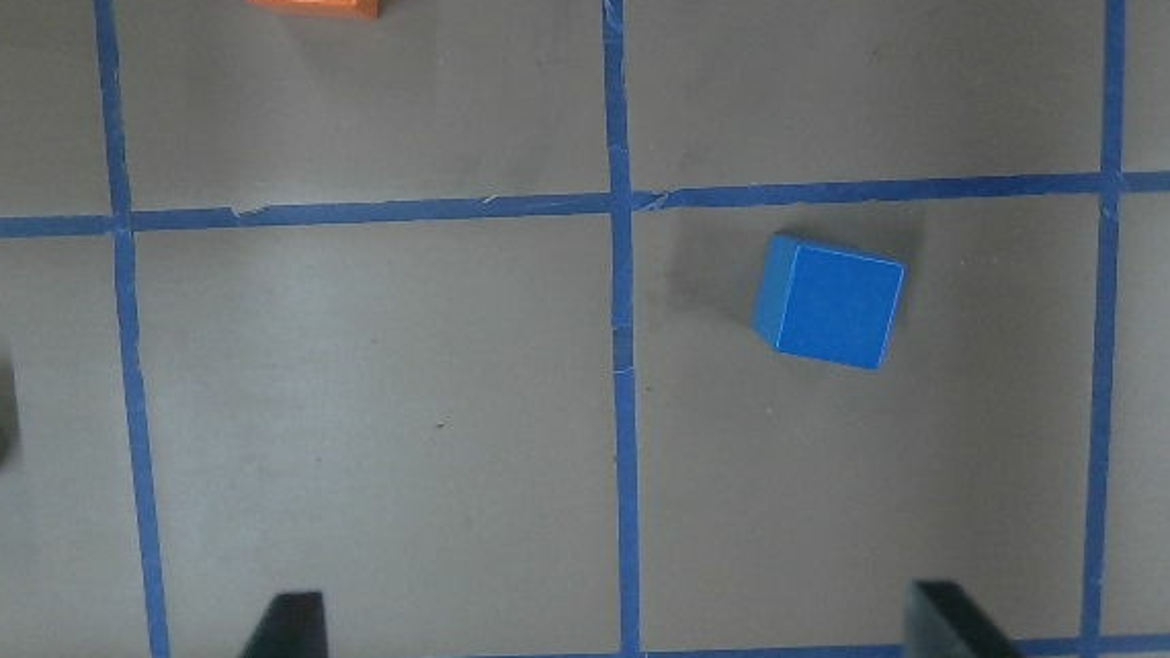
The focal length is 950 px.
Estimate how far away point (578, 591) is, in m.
0.490
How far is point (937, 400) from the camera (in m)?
0.475
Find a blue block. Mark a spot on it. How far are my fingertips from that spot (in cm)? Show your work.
Where the fingertips would meet: at (609, 607), depth ≈ 16.0 cm
Blue block: at (828, 300), depth ≈ 41.9 cm
Forward = object depth - fingertip depth = 41.9 - 16.0 = 25.9 cm
Right of the fingertips ≈ 11.5 cm
Down from the fingertips ≈ -4.2 cm
Straight-line distance = √(forward² + right² + down²) = √(25.9² + 11.5² + (-4.2)²) = 28.6 cm
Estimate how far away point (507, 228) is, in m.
0.467
